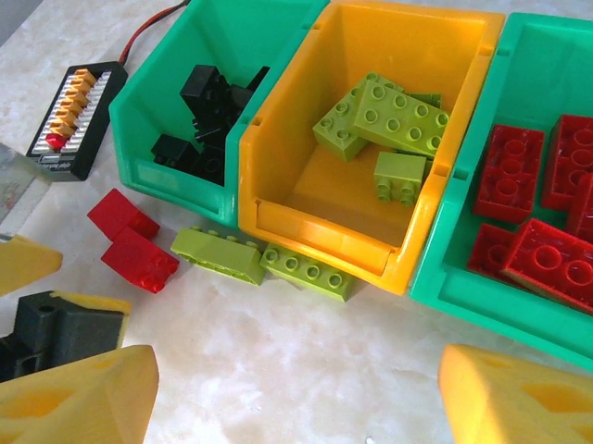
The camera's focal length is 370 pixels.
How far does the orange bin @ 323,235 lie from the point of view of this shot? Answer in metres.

roughly 0.226 metres

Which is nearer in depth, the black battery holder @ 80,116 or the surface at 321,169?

the surface at 321,169

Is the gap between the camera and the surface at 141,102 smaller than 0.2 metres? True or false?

false

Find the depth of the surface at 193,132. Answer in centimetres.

roughly 34.0 centimetres

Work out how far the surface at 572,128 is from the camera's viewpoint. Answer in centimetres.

roughly 23.9 centimetres

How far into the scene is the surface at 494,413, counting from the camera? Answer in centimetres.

roughly 7.0 centimetres

